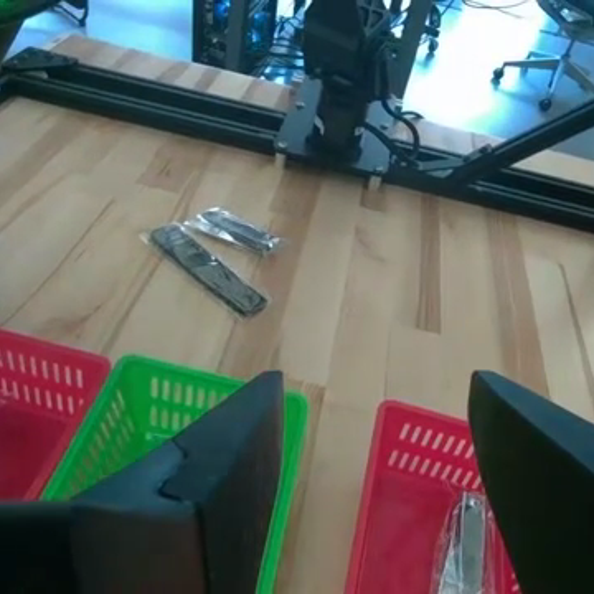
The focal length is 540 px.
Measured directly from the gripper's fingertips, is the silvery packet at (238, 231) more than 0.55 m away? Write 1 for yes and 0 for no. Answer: 0
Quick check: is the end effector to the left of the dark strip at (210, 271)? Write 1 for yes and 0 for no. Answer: 0
